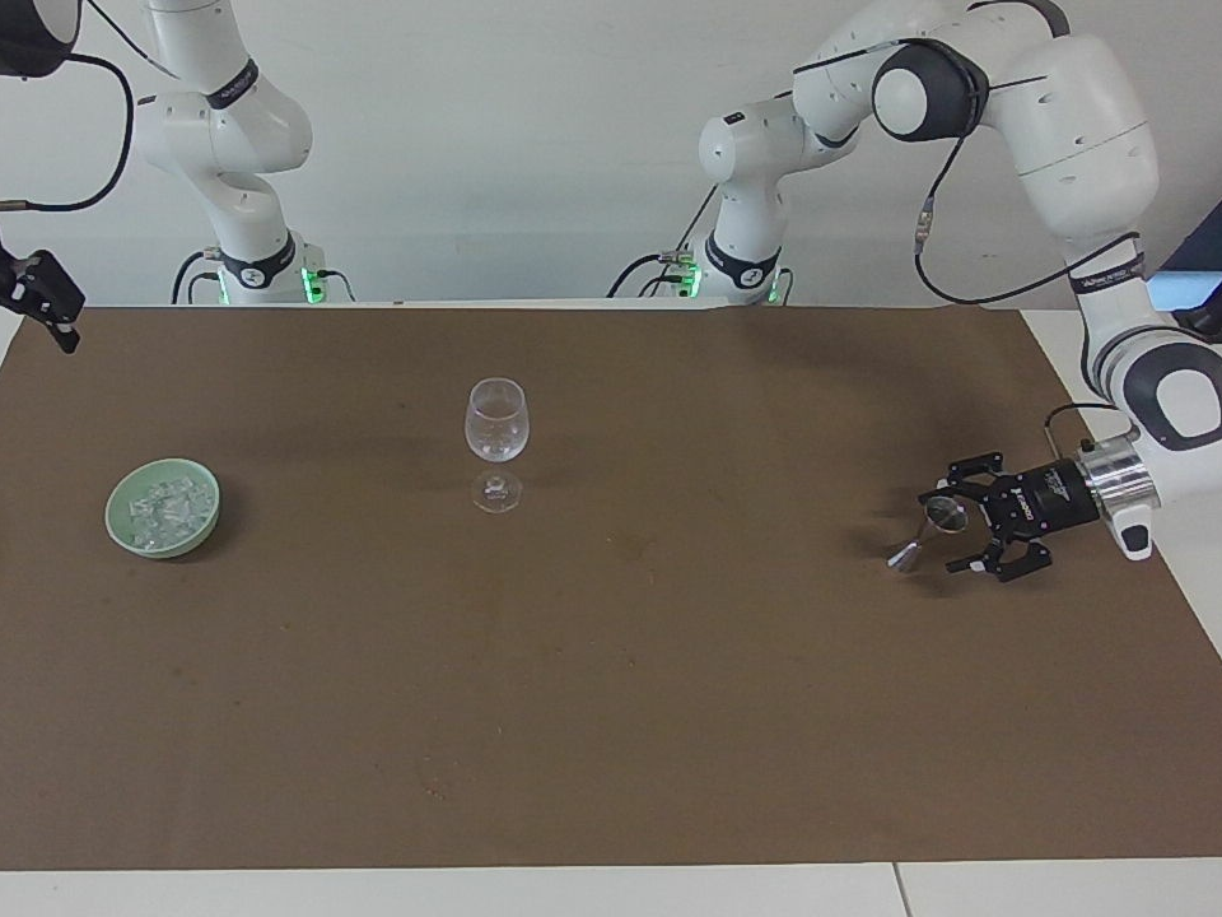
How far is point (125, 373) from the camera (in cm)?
115.1
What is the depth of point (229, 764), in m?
0.836
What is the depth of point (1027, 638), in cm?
94.1
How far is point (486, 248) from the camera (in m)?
1.933
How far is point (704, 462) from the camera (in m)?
1.080
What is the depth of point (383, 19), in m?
1.478
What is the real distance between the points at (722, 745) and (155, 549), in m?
0.697
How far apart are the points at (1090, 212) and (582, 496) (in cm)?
62.2
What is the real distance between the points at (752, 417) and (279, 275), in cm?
79.2
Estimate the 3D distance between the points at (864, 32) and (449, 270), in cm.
121.4
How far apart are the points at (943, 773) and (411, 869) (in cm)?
57.5
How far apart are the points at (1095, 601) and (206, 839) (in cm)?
107.1
